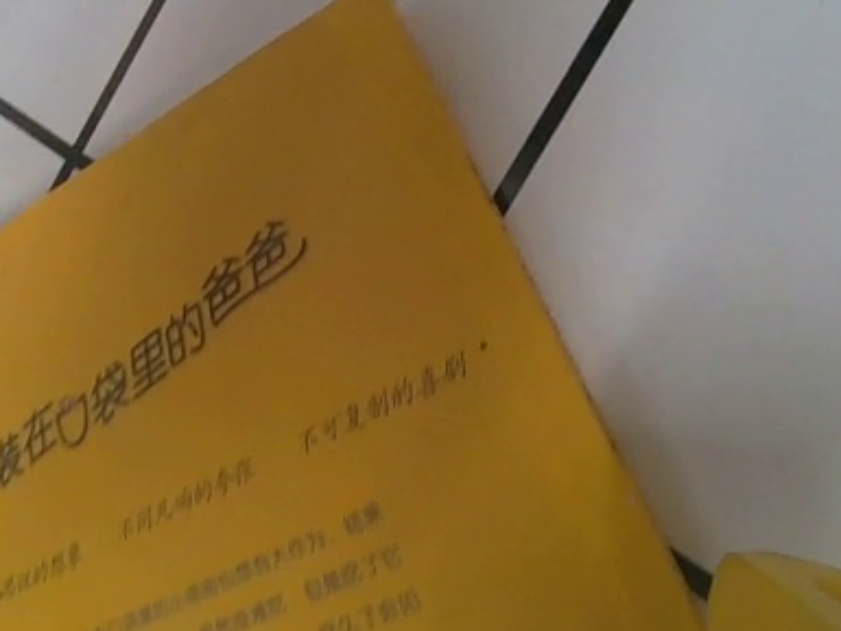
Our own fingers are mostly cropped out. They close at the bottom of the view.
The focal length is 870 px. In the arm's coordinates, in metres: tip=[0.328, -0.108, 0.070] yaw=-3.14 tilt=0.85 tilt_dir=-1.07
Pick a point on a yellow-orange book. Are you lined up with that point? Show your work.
Yellow-orange book: pixel (306, 474)
Going straight down, the gripper lands at: (468, 576)
Offset right in the image ≈ -0.028 m
Offset up in the image ≈ 0.016 m
Image right, in the arm's axes = (cos(yaw), sin(yaw)) = (cos(-3.14), sin(-3.14)) = (-1.000, -0.002)
Image up, in the arm's axes = (-sin(yaw), cos(yaw)) = (0.002, -1.000)
Move = offset right × image right + offset up × image up = -0.028 × (-1.000, -0.002) + 0.016 × (0.002, -1.000) = (0.028, -0.016) m
Goal = tip + move = (0.328, -0.108) + (0.028, -0.016) = (0.356, -0.124) m
Distance to move = √(0.028² + (-0.016)²) = 0.032 m
Lined up (within 0.02 m)? 0.032 ≥ 0.02, so no
